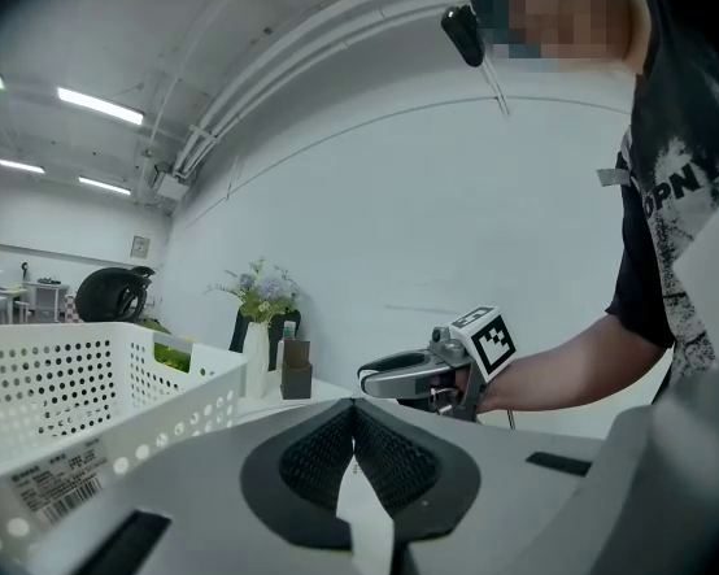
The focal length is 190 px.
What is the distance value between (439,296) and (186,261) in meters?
3.524

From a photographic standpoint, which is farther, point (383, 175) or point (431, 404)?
point (383, 175)

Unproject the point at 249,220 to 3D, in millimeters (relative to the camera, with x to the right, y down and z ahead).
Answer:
(-932, -594, 1515)

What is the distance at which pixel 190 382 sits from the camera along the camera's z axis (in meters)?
0.170

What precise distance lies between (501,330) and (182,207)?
18.402 feet

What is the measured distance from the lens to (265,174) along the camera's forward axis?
1514 mm

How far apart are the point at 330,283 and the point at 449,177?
2.475ft

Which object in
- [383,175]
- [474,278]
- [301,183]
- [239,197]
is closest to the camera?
[474,278]

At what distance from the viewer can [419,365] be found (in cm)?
22.8

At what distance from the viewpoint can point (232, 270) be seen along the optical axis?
1555 mm

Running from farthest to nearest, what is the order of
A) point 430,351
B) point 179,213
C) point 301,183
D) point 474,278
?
point 179,213 > point 301,183 > point 474,278 > point 430,351

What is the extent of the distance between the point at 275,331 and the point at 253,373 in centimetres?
50.5

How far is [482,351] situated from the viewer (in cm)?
19.4

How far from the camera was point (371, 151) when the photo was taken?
0.991 meters

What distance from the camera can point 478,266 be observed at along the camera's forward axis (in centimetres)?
68.2

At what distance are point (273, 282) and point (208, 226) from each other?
2566 mm

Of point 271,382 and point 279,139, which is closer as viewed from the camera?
point 271,382

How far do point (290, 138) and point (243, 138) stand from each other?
132.1cm

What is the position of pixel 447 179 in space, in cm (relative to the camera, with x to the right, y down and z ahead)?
(38.4, -47.7, 77.8)

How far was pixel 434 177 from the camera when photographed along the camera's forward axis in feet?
2.652

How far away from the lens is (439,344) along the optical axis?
0.833ft

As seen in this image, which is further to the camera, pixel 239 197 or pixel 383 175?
pixel 239 197

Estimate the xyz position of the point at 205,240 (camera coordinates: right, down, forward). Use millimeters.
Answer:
(-1922, -624, 2062)
